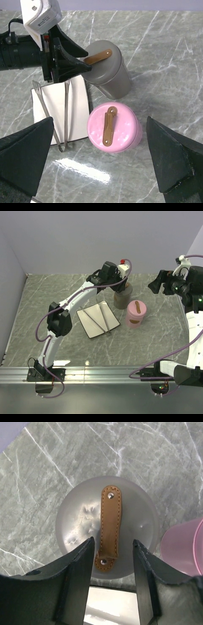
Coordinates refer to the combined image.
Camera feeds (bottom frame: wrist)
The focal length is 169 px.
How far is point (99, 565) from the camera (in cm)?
16.3
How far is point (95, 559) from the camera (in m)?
0.16
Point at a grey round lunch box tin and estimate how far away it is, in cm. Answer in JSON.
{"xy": [81, 517], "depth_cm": 16.4}
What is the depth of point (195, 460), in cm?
36.6
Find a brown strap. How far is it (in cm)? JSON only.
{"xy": [110, 524], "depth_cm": 15.4}
